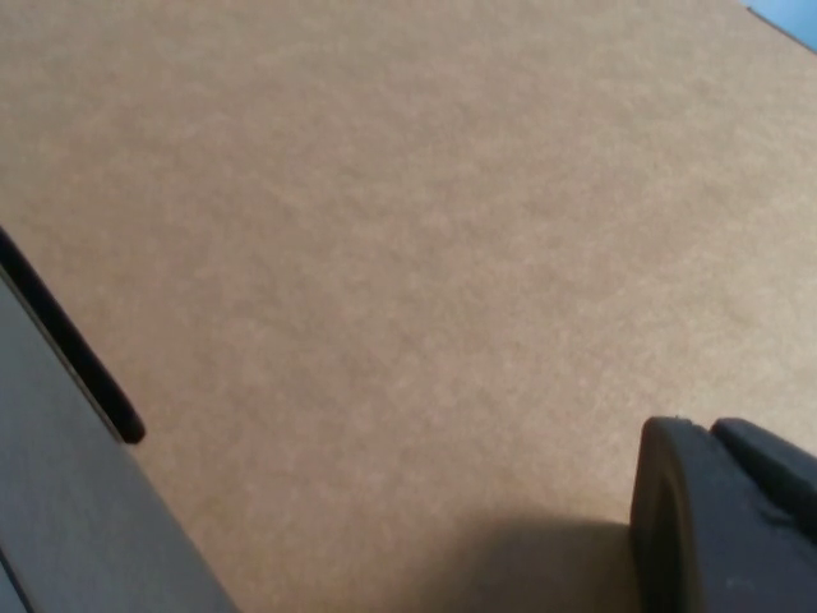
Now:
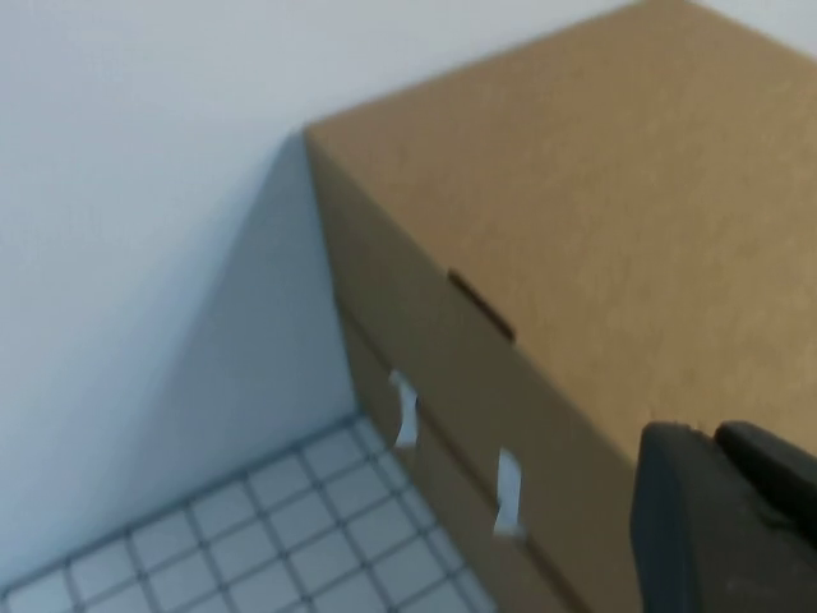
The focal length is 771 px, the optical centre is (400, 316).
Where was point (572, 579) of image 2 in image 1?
out of view
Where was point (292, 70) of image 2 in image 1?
out of view
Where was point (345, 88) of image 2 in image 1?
out of view
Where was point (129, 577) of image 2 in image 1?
out of view
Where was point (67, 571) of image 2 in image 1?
out of view
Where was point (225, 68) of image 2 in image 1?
out of view
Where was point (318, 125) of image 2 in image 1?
out of view
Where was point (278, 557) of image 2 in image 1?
out of view
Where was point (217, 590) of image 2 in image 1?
out of view
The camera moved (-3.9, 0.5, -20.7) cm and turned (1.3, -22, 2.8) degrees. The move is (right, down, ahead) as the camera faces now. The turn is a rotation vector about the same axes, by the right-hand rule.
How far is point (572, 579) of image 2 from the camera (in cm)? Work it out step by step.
In image 1: out of view, so can't triangulate
Depth by eye: about 38.7 cm
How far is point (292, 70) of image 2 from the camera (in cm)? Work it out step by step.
In image 1: out of view, so can't triangulate
Depth by eye: about 44.4 cm
